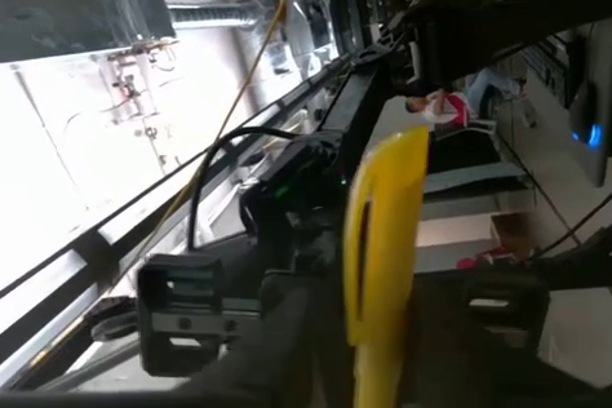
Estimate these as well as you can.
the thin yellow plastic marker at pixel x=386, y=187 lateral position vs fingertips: 0.4 centimetres right
